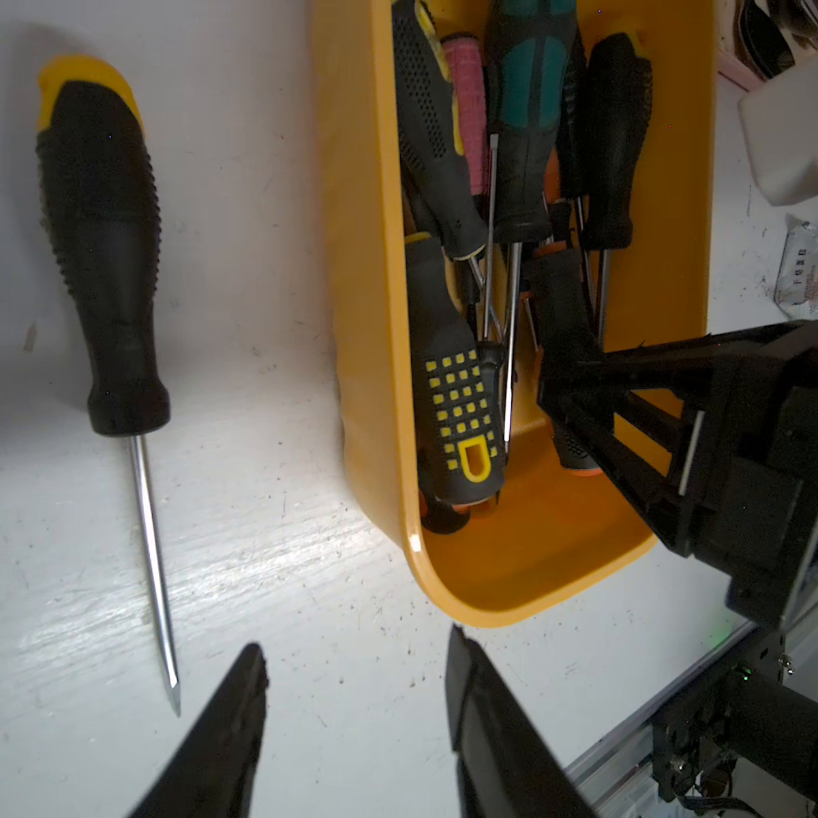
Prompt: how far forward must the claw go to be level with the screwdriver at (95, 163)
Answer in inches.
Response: 2.7

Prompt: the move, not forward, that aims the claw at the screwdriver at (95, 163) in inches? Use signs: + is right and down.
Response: [-2.7, -3.4]

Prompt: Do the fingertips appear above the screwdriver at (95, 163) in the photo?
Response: no

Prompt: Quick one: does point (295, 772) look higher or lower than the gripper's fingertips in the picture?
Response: lower

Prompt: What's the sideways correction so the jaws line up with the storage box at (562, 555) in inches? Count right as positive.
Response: 3.3

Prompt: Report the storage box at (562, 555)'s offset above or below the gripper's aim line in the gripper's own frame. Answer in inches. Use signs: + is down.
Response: 2.0

